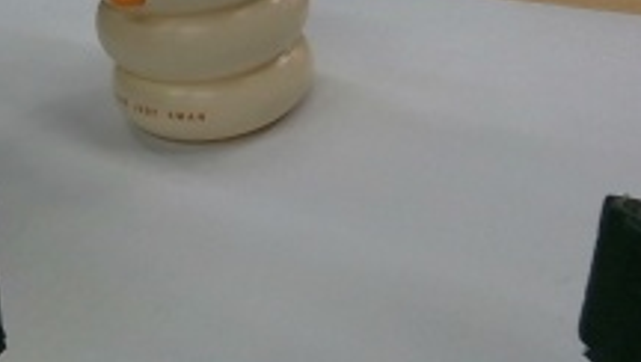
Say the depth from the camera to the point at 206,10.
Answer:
It's 26.7 centimeters away.
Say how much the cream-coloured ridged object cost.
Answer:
I can't tell what it cost from the photo.
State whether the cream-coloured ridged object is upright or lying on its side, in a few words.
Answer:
Standing upright
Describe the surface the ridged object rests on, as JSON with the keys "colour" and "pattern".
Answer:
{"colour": "pale grey-white", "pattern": "plain"}
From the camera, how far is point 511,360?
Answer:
It's about 20.4 centimeters away.
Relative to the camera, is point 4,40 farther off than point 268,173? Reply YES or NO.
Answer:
YES
